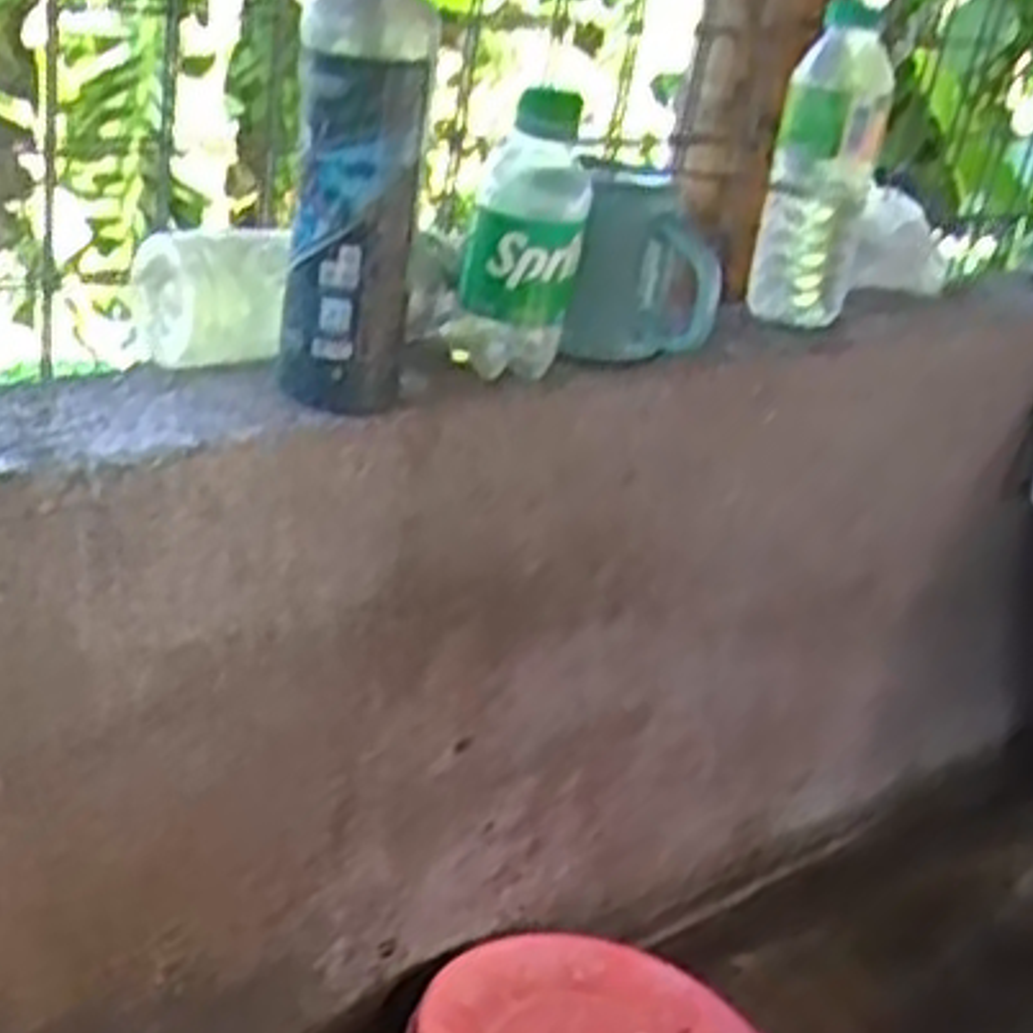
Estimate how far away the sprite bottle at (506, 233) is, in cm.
72.2
